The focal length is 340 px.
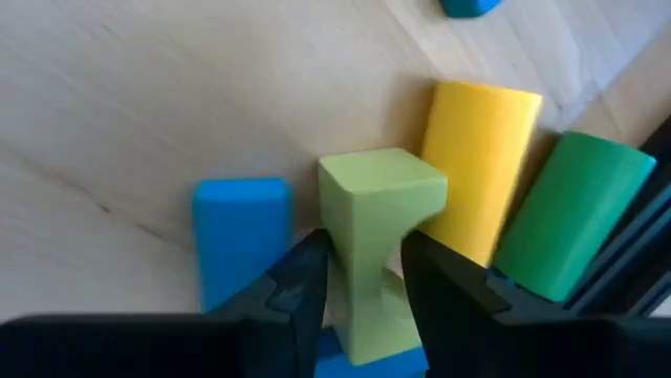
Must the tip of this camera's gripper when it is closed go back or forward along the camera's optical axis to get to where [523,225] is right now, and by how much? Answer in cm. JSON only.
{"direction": "forward", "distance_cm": 2.6}

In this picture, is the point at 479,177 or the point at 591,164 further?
the point at 591,164

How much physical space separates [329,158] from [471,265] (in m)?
0.055

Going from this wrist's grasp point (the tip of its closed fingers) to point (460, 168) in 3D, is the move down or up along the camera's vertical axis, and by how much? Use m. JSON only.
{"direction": "up", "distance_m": 0.025}

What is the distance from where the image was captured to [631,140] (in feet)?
0.501

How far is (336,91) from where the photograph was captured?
10.9 cm

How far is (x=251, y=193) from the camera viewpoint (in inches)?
3.91

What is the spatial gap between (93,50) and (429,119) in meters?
0.099

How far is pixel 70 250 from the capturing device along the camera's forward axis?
0.102 m

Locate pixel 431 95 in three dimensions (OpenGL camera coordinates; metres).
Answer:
(0.034, 0.032, -0.119)

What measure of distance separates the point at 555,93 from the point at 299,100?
3.98 inches

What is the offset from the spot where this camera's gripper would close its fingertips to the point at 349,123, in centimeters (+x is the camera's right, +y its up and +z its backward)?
(-0.5, 4.0, -0.4)

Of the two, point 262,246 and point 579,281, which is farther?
point 579,281

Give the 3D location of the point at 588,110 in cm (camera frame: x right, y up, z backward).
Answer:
(10.5, 3.2, -14.1)

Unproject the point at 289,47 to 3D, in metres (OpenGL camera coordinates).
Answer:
(-0.013, 0.042, -0.101)

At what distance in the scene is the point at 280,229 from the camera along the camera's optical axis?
10.3 cm

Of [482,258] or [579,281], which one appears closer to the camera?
[482,258]

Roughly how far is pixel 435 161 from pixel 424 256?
0.034 meters

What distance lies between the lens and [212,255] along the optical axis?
10.0 centimetres

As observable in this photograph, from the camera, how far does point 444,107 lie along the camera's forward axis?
107 mm

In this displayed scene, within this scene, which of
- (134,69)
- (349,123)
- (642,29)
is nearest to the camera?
(134,69)

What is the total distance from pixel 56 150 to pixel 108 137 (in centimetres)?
1.4

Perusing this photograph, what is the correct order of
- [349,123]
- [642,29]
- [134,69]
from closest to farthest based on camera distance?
[134,69] → [349,123] → [642,29]

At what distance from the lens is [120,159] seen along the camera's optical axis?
0.321ft

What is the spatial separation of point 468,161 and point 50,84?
0.378 feet

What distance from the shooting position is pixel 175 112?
0.322ft

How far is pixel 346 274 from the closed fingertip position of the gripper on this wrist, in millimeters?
13
